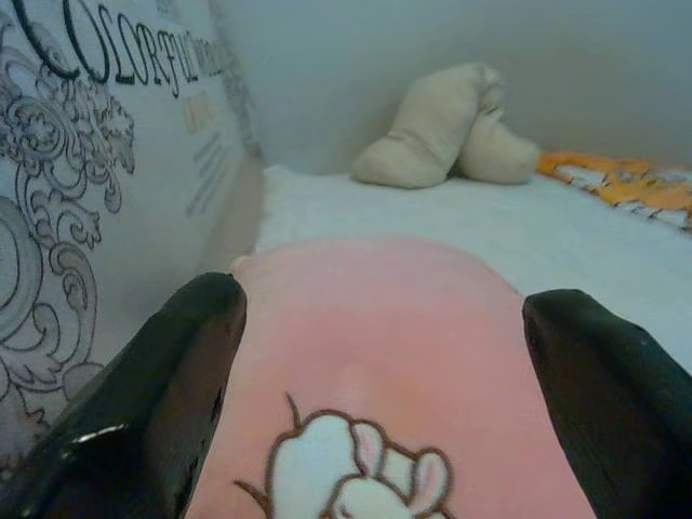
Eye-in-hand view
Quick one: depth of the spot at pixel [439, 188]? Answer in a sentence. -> The depth is 104.2 centimetres.
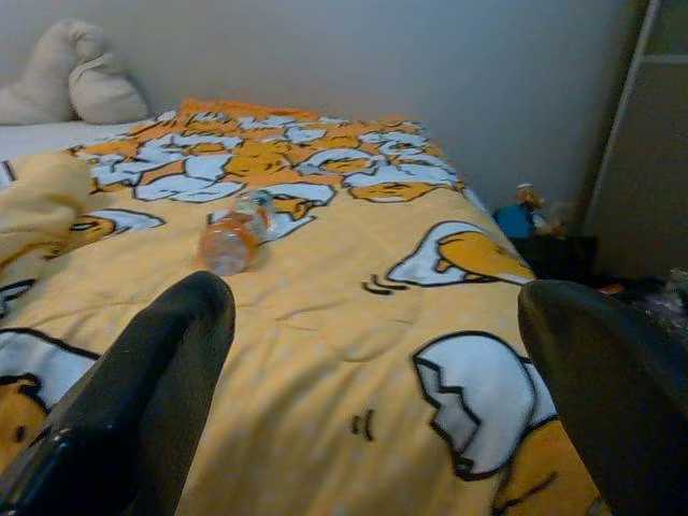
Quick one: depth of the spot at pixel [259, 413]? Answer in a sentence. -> The depth is 33.3 centimetres.
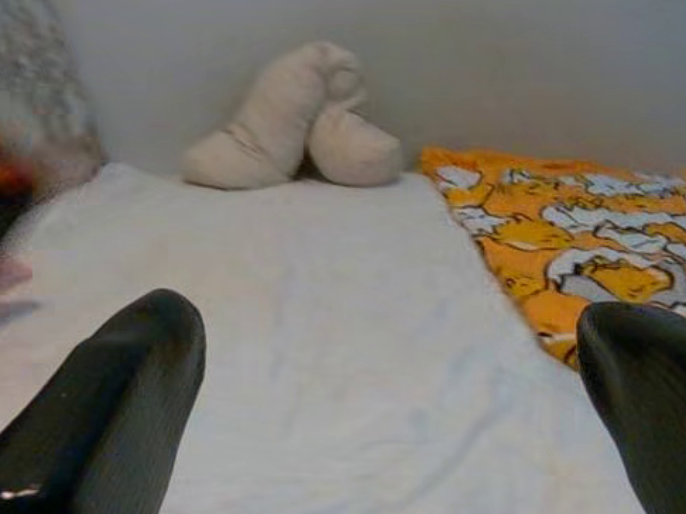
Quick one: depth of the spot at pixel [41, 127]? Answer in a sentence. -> The depth is 118.1 centimetres.
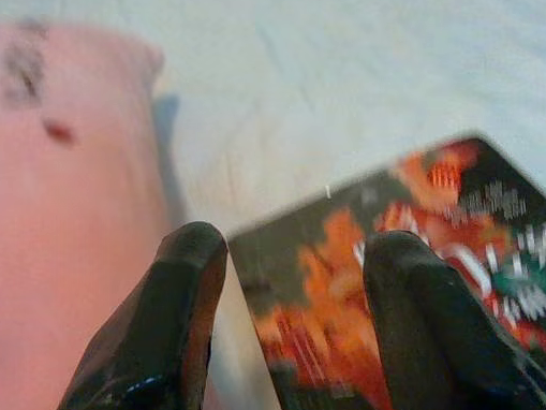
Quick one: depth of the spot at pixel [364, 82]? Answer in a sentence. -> The depth is 30.9 centimetres.
